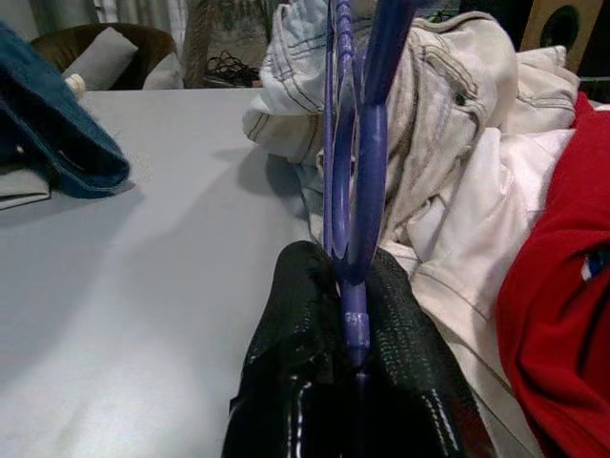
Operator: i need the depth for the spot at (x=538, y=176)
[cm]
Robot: 22.7 cm, roughly.
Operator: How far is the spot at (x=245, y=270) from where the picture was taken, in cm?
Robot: Around 25.0 cm.
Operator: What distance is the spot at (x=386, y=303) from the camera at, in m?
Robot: I'd say 0.069 m.
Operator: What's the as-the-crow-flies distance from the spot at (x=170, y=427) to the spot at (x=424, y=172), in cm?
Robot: About 18.8 cm.
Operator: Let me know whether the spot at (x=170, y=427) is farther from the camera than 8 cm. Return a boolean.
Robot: True
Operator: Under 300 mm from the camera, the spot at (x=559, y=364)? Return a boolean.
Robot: True
